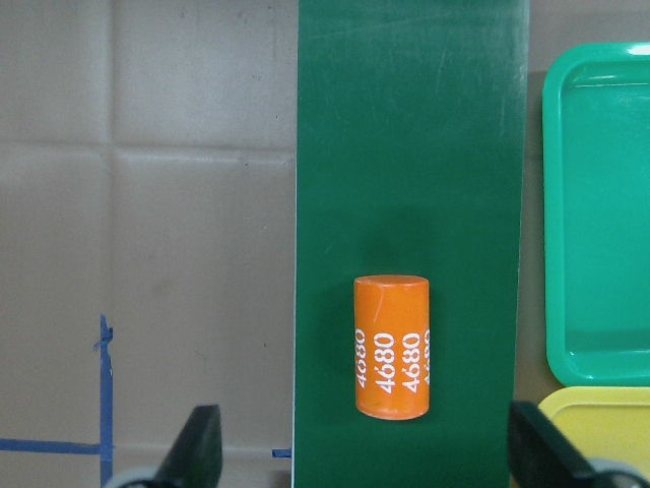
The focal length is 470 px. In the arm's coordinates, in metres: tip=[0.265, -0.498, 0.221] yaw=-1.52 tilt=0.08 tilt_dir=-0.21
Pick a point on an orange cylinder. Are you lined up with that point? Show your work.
Orange cylinder: at (391, 302)
Spot straight below the gripper: (342, 328)
Offset right in the image ~ 0.027 m
Offset up in the image ~ 0.023 m
Image right, in the arm's axes = (cos(yaw), sin(yaw)) = (cos(-1.52), sin(-1.52)) = (0.051, -0.999)
Image up, in the arm's axes = (-sin(yaw), cos(yaw)) = (0.999, 0.051)
Move = offset right * image right + offset up * image up = 0.027 * (0.051, -0.999) + 0.023 * (0.999, 0.051) = (0.024, -0.026) m
Goal = tip + move = (0.265, -0.498) + (0.024, -0.026) = (0.289, -0.524) m
Distance to move = sqrt(0.024**2 + (-0.026)**2) = 0.035 m
Lined up (within 0.02 m)? 0.035 >= 0.02, so no
